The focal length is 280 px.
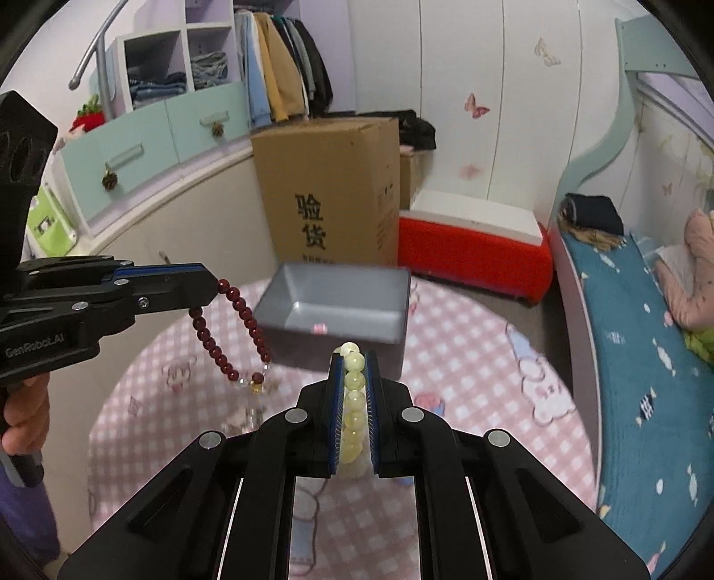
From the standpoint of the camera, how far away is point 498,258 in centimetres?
113.2

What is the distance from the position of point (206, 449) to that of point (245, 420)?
0.209 metres

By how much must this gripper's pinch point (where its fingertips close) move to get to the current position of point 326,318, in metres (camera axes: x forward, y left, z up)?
(0.205, 0.032, 0.010)

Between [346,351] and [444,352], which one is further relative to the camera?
[444,352]

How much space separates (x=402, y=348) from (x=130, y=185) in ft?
2.861

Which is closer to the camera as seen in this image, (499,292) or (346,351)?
(346,351)

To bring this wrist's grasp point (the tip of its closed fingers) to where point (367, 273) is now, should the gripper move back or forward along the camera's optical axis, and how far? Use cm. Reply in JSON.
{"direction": "forward", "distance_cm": 16.6}

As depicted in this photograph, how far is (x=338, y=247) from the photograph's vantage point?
3.296ft

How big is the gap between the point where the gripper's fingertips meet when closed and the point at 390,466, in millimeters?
64

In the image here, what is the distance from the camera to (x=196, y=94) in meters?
0.638

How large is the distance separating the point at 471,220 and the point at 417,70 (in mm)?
809

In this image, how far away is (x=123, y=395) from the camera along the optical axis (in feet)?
0.831

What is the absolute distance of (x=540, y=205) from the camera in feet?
3.848

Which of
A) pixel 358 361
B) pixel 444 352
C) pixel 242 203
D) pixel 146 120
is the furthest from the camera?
pixel 242 203

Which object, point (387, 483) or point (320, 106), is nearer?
point (387, 483)

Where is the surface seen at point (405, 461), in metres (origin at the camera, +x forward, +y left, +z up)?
(0.066, -0.015, -0.046)

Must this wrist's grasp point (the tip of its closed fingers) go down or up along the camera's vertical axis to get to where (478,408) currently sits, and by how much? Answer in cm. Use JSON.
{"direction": "down", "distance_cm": 7.0}

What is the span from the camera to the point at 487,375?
0.256 metres

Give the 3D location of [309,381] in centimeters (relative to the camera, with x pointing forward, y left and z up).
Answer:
(27.2, 4.4, -8.6)

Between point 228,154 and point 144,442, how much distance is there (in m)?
1.021

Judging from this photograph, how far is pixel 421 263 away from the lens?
1337 mm

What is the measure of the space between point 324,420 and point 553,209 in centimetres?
159.6

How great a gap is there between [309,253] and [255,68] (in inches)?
31.96

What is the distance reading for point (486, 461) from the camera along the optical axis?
0.197 ft

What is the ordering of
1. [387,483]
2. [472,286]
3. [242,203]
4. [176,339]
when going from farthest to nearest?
[472,286] > [242,203] > [176,339] > [387,483]

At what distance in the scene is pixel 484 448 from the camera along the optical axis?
6.3 centimetres

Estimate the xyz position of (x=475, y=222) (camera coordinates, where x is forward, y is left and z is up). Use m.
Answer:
(1.124, -0.554, 0.336)
